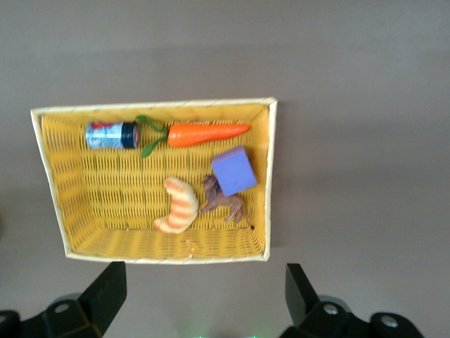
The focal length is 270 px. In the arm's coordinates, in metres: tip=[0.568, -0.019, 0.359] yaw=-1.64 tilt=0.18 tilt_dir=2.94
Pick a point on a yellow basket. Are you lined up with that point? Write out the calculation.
Yellow basket: pixel (110, 195)
Going straight down, the gripper lands at: (223, 147)
Offset right in the picture ≈ -0.226 m
Offset up in the picture ≈ -0.095 m
Picture right, in the arm's axes = (cos(yaw), sin(yaw)) = (cos(-1.64), sin(-1.64)) = (-0.069, -0.998)
Picture up, in the arm's axes = (-sin(yaw), cos(yaw)) = (0.998, -0.069)
Move = offset right × picture right + offset up × picture up = -0.226 × (-0.069, -0.998) + (-0.095) × (0.998, -0.069) = (-0.079, 0.232) m
New position = tip + move = (0.568, -0.019) + (-0.079, 0.232) = (0.489, 0.213) m
Length of the move = √((-0.079)² + 0.232²) = 0.245 m
Lined up (within 0.02 m)? 0.245 ≥ 0.02, so no
